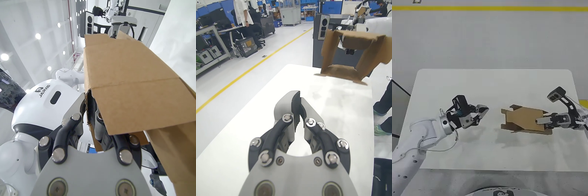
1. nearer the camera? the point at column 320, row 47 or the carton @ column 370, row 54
The carton @ column 370, row 54
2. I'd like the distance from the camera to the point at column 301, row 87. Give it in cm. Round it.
53cm
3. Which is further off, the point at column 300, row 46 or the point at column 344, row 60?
The point at column 300, row 46
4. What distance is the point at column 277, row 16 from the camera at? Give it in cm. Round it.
504cm
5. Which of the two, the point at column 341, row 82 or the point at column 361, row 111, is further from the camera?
The point at column 341, row 82
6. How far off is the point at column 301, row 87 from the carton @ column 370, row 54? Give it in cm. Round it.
39cm
